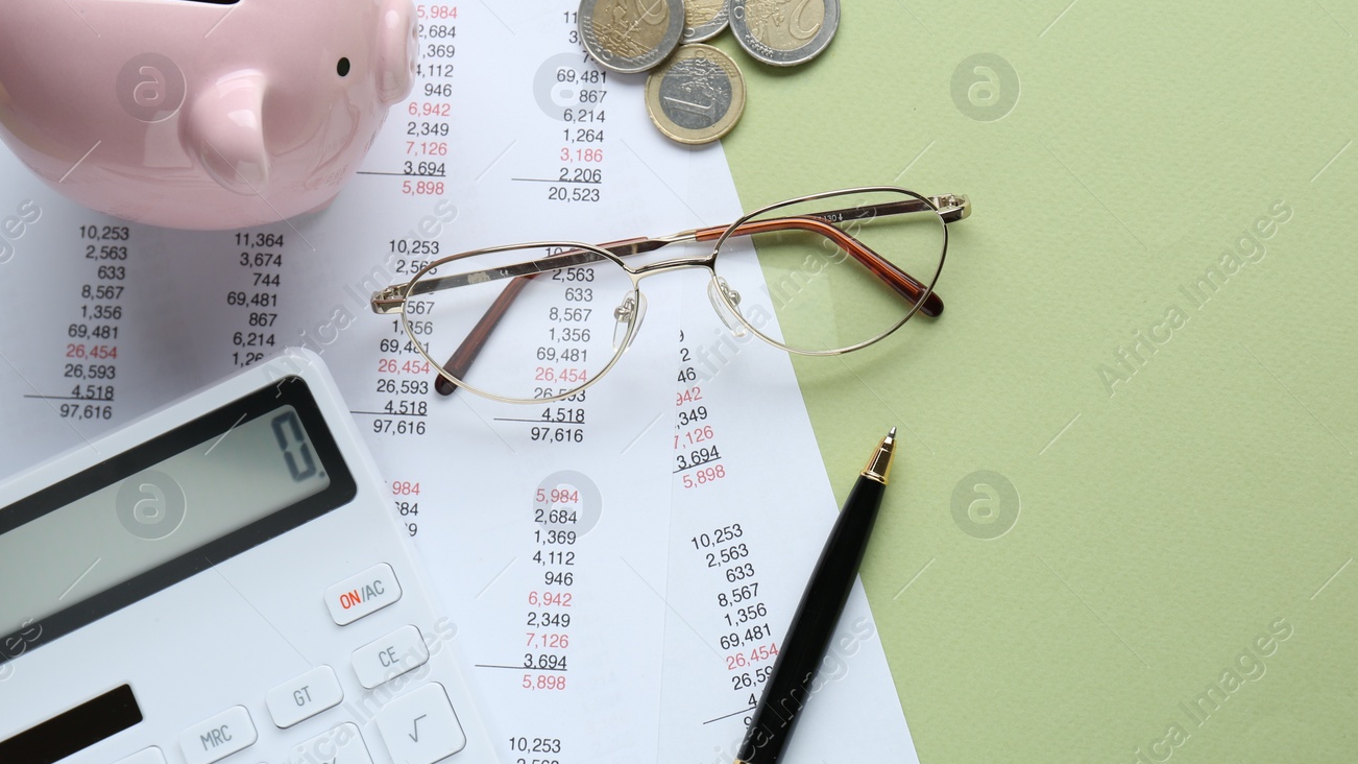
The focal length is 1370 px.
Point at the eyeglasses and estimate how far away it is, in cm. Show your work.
Location: (748, 266)
Endpoints: (377, 311), (948, 241)
Size in pixels = sqrt((948 - 377)**2 + (311 - 241)**2) = 575 px
Real size ~ 14.0 cm
Depth = focal length * real size / size in pixels = 1370 * 14.0 / 575 = 33.4 cm
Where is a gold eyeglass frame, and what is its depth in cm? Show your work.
Location: (643, 271)
Endpoints: (377, 311), (968, 211)
Size in pixels = sqrt((968 - 377)**2 + (311 - 211)**2) = 599 px
Real size ~ 14.4 cm
Depth = focal length * real size / size in pixels = 1370 * 14.4 / 599 = 32.9 cm
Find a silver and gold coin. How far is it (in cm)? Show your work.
Location: (784, 10)
Endpoints: (731, 6), (840, 16)
Size in pixels = sqrt((840 - 731)**2 + (16 - 6)**2) = 109 px
Real size ~ 2.7 cm
Depth = focal length * real size / size in pixels = 1370 * 2.7 / 109 = 33.9 cm
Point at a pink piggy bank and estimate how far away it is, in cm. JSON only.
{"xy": [189, 29], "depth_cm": 25.4}
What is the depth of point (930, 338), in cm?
33.8
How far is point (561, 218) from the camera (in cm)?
33.8
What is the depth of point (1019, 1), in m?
0.345
